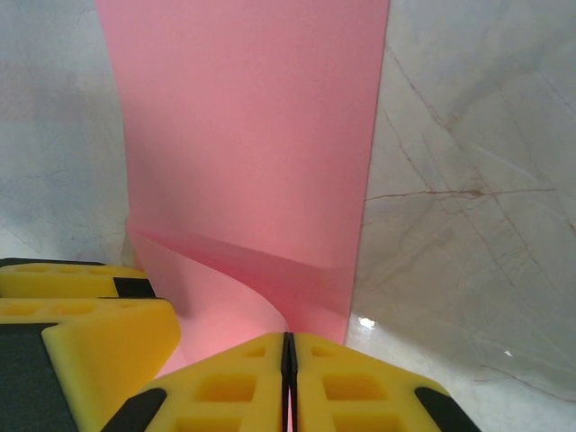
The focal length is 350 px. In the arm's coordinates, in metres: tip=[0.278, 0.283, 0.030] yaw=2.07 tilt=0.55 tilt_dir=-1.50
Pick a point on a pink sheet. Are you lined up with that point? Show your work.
Pink sheet: pixel (248, 96)
Going straight down, the gripper lands at: (320, 316)
Gap right in the image ~ -0.023 m
Gap up in the image ~ 0.066 m
Image right, in the arm's axes = (cos(yaw), sin(yaw)) = (cos(2.07), sin(2.07)) = (-0.479, 0.878)
Image up, in the arm's axes = (-sin(yaw), cos(yaw)) = (-0.878, -0.479)
Move = gap right * image right + gap up * image up = -0.023 * (-0.479, 0.878) + 0.066 * (-0.878, -0.479) = (-0.047, -0.052) m
Target = tip + move = (0.278, 0.283) + (-0.047, -0.052) = (0.231, 0.231) m
Distance to move = sqrt((-0.047)**2 + (-0.052)**2) = 0.070 m
Lined up (within 0.02 m)? 0.070 >= 0.02, so no
